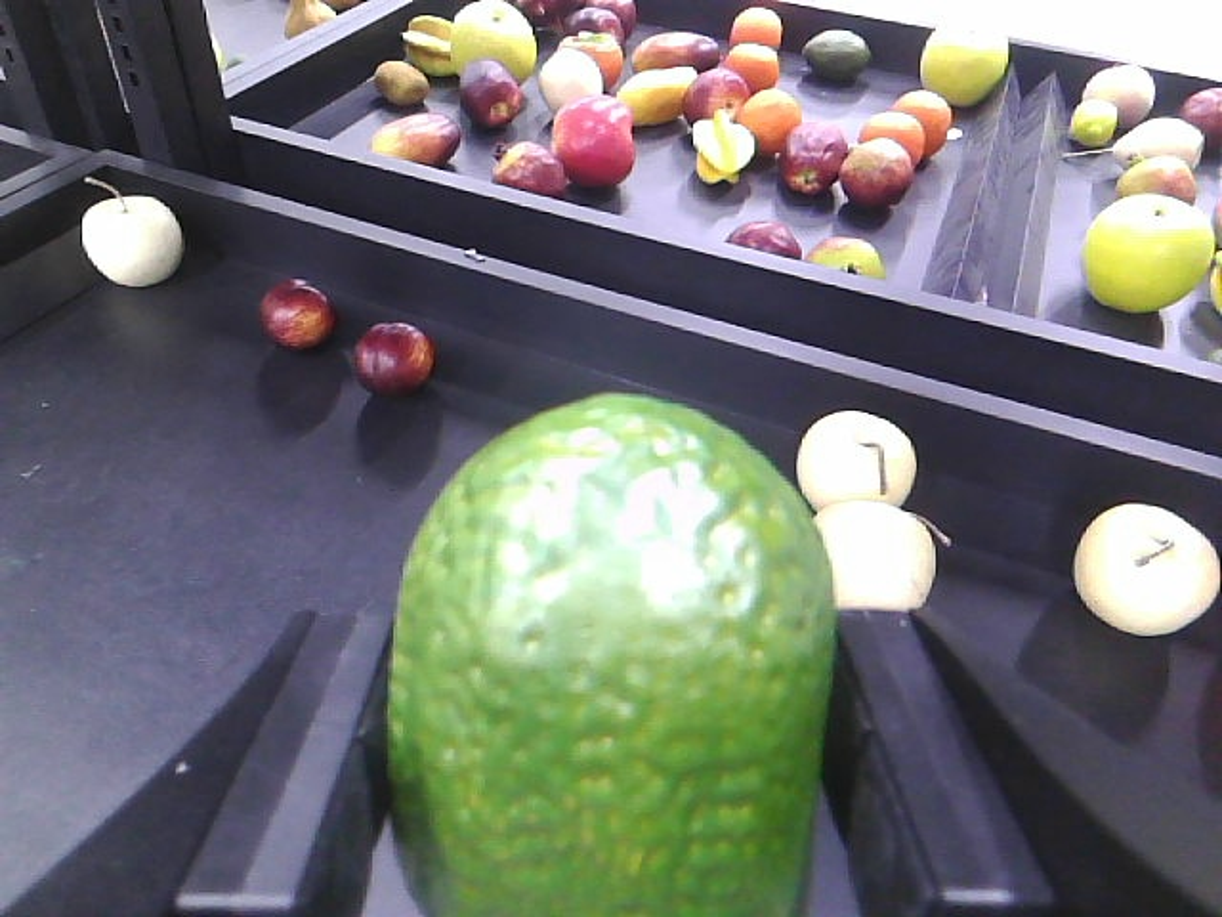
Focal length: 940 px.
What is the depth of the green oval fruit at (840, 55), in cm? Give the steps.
Physical size ≈ 9.0 cm
Edge pixels: (802, 55), (869, 55)
Apparent size = 869 − 802 = 67 px
Depth = focal length × physical size / apparent size = 940 × 9.0 / 67 = 126.3 cm
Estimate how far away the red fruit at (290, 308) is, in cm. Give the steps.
Physical size ≈ 6.0 cm
Edge pixels: (270, 288), (323, 341)
Apparent size = √((323 − 270)² + (341 − 288)²) = 75 px
Depth = focal length × physical size / apparent size = 940 × 6.0 / 75 = 75.2 cm
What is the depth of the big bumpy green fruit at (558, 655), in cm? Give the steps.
Physical size ≈ 5.2 cm
Edge pixels: (394, 655), (831, 655)
Apparent size = 831 − 394 = 437 px
Depth = focal length × physical size / apparent size = 940 × 5.2 / 437 = 11.2 cm
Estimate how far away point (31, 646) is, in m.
0.587
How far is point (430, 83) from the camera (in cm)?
126.3
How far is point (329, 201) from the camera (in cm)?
98.6
